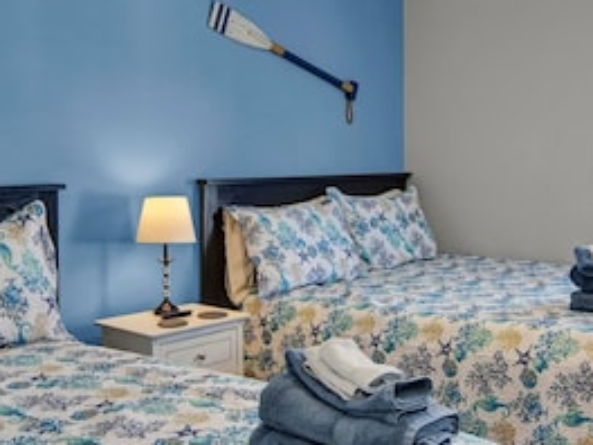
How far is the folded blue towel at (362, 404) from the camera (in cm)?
151.1
